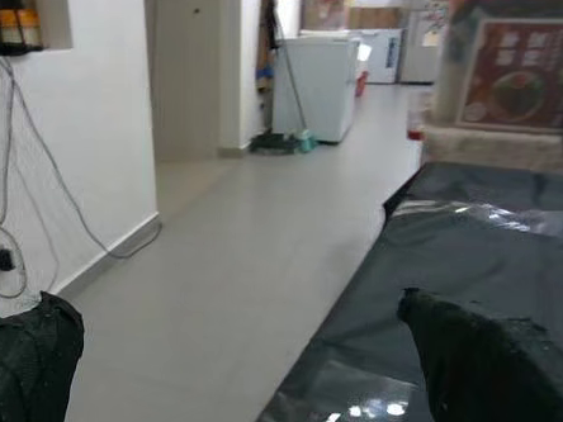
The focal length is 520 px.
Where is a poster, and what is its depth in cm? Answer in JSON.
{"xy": [530, 72], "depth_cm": 90.8}
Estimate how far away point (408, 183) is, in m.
0.744
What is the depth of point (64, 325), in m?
0.092
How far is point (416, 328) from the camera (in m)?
0.100
